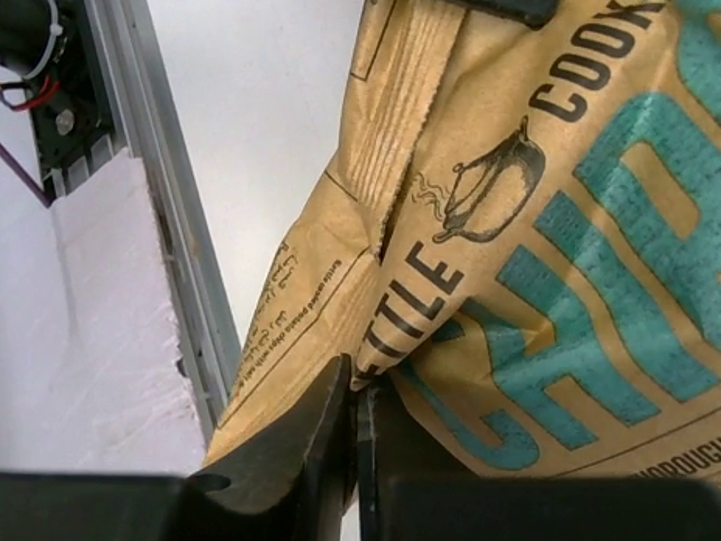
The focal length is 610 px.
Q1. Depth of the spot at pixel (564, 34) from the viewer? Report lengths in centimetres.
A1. approximately 10.9 centimetres

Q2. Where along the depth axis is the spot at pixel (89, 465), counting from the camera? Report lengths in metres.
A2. approximately 0.415 metres

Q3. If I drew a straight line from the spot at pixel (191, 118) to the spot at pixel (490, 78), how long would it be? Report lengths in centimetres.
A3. approximately 32.5 centimetres

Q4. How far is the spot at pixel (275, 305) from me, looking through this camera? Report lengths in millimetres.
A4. approximately 154 millimetres

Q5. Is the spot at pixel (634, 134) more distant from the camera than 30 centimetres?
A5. no

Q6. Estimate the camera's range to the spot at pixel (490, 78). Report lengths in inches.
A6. approximately 4.5 inches

